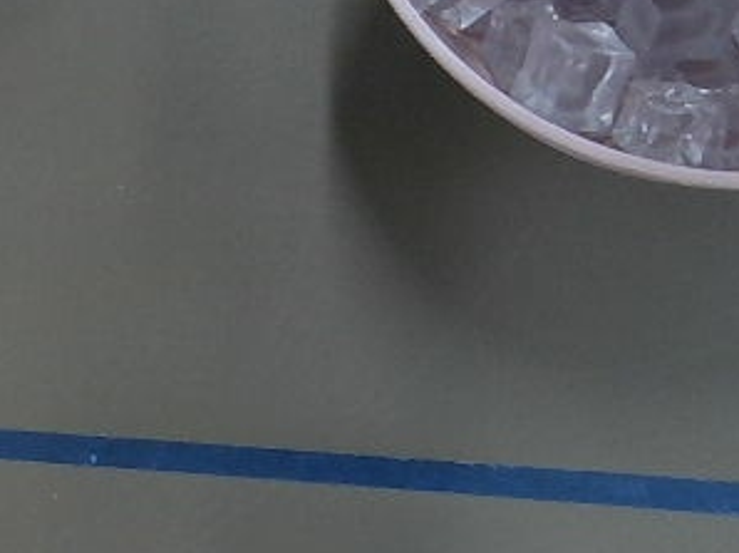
Please verify whether the lens is less than 0.7 m from the spot at (x=546, y=254). Answer yes or no.
yes
What depth would a depth sensor at the camera report for the spot at (x=207, y=388)? [m] Tell me briefly.
The spot at (x=207, y=388) sits 0.36 m from the camera.
what is distance of the spot at (x=157, y=447) to the camera
[m] Tell me briefly.
In camera coordinates, the spot at (x=157, y=447) has a depth of 0.36 m.
Give the depth of the spot at (x=154, y=246) relative to the camera. [m] Tell me briefly.
The distance between the lens and the spot at (x=154, y=246) is 0.37 m.
